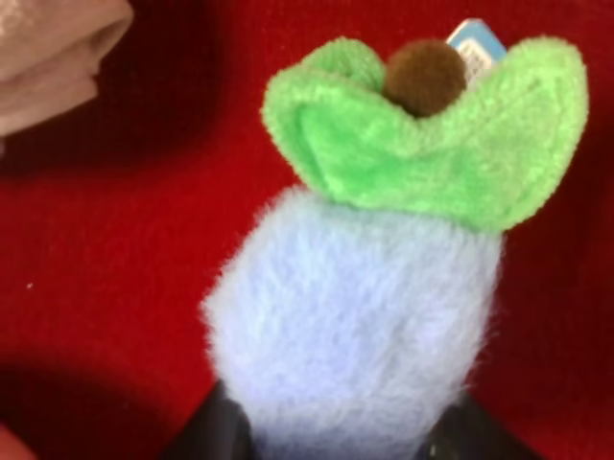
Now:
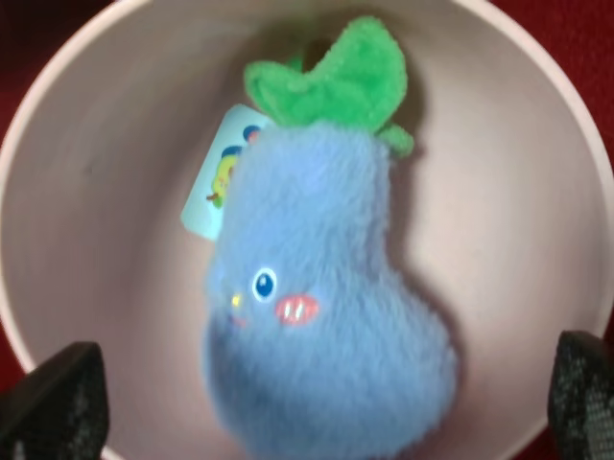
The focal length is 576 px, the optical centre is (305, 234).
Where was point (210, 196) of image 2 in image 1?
out of view
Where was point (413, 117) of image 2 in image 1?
out of view
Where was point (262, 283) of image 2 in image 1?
out of view
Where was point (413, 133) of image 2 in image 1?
out of view
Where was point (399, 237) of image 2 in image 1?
out of view
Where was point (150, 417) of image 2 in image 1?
out of view
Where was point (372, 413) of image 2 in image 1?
out of view
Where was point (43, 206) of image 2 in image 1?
out of view
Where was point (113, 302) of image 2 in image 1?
out of view
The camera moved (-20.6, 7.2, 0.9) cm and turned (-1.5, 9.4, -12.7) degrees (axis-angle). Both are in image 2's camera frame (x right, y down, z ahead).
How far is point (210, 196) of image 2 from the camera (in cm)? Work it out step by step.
Same point in image 1: out of view, so can't triangulate
Depth by eye ≈ 19.6 cm
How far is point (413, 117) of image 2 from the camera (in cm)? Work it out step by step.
Same point in image 1: out of view, so can't triangulate
Depth by eye ≈ 18.3 cm
